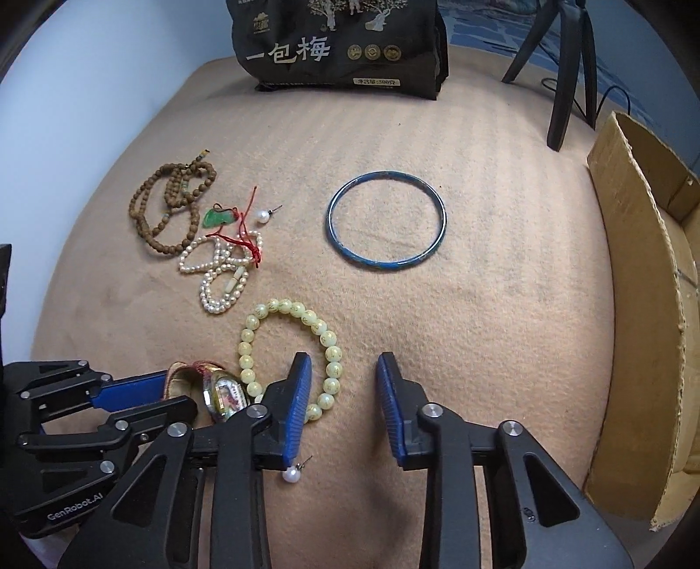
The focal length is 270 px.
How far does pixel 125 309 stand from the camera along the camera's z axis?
172mm

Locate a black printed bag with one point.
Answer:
(341, 44)

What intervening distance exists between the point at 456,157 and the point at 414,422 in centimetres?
17.2

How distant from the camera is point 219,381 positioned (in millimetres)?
116

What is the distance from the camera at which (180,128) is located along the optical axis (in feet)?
0.889

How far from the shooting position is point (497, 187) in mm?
148

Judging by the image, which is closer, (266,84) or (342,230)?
(342,230)

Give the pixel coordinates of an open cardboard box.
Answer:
(647, 306)

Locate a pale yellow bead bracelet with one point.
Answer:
(288,350)

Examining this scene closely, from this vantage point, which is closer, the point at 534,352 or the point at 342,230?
the point at 534,352

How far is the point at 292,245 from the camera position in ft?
0.518

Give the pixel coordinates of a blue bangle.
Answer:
[387,218]

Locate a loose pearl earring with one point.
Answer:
[292,474]

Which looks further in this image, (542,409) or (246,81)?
(246,81)

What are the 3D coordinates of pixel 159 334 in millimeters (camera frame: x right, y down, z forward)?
(-129, 30, 155)

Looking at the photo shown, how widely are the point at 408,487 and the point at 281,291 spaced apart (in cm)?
12.2

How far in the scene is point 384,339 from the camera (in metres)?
0.127

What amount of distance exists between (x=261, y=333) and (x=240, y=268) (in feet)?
0.141

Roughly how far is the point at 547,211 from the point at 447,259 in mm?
87

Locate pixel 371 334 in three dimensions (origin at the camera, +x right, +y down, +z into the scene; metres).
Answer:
(0.013, 0.021, 0.129)

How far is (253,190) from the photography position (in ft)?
0.606

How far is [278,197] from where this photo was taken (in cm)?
17.6

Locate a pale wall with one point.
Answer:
(65,109)
